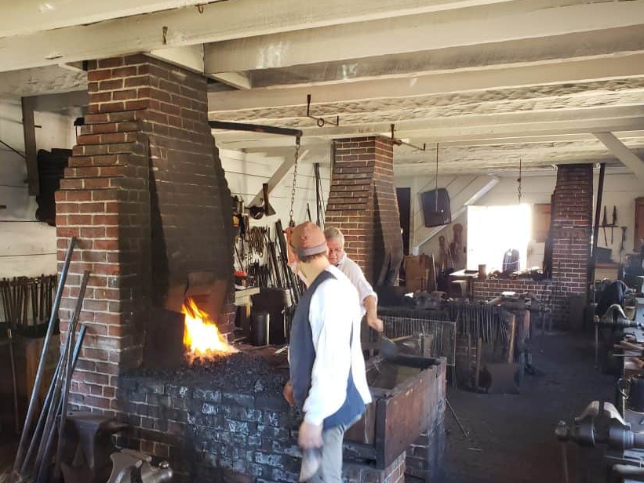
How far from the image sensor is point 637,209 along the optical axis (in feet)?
46.2

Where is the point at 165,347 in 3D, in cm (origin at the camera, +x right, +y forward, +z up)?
(-126, 471, -85)

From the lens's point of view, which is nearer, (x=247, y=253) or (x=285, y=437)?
(x=285, y=437)

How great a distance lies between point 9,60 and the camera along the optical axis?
16.0 ft

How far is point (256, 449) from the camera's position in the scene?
161 inches

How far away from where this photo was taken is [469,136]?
864 cm

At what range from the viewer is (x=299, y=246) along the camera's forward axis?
11.4 ft

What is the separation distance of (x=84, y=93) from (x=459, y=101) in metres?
3.92

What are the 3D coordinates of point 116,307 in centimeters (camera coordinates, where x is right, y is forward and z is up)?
(-155, 444, -50)

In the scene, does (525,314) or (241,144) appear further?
(241,144)

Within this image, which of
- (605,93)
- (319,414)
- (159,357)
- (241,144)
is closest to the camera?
(319,414)

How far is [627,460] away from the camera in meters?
2.95

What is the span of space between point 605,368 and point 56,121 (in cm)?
796

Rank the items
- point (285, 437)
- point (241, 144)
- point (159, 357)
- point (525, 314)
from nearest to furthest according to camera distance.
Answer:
1. point (285, 437)
2. point (159, 357)
3. point (525, 314)
4. point (241, 144)

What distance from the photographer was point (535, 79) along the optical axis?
502 centimetres

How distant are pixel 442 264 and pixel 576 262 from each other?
517cm

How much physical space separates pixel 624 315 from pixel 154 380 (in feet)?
18.4

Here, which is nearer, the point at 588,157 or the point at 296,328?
the point at 296,328

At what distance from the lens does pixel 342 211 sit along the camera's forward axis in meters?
8.45

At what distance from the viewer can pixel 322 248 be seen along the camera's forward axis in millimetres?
3491

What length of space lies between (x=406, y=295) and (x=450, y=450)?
3.34 m

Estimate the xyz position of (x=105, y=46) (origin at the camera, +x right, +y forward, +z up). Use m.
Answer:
(-1.56, 4.33, 1.41)

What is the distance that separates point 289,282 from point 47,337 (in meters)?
7.46
